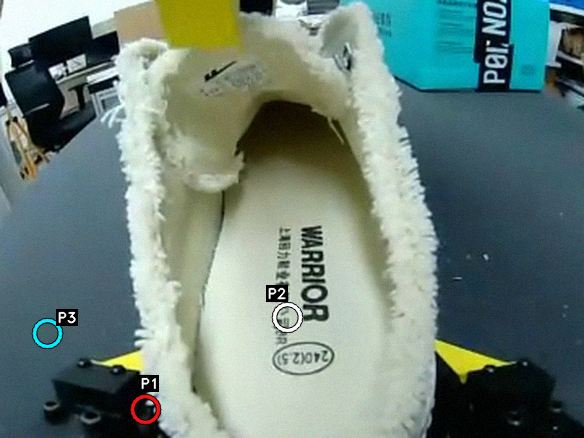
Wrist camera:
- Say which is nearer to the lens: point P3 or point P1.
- Point P1
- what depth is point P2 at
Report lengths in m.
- About 0.10 metres
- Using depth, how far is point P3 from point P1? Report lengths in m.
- About 0.11 metres
